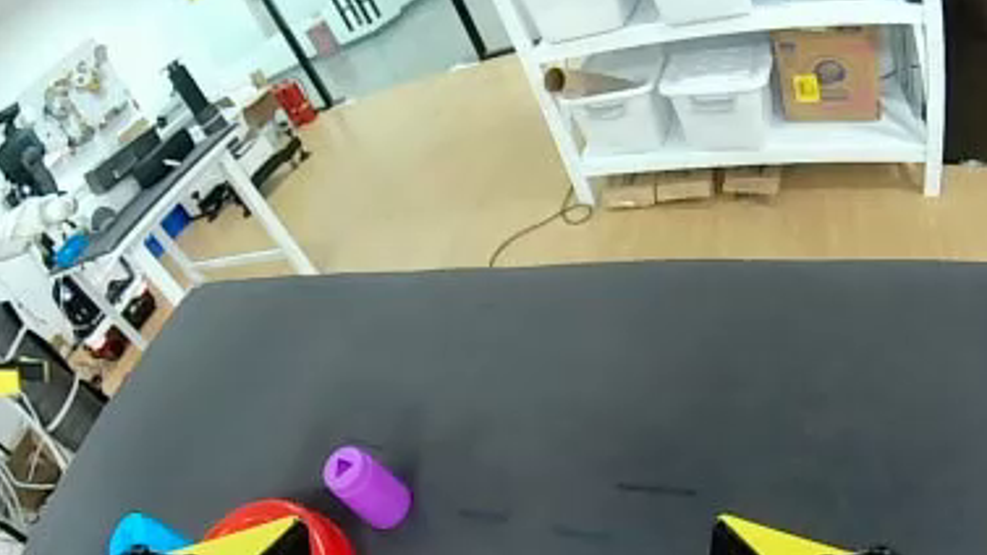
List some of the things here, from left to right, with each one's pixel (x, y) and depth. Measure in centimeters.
- purple cylinder: [352, 475]; 31.3 cm
- white storage bin: [637, 119]; 143.2 cm
- white storage bin: [721, 95]; 124.2 cm
- cardboard box: [820, 74]; 119.5 cm
- white metal shelf: [899, 134]; 116.4 cm

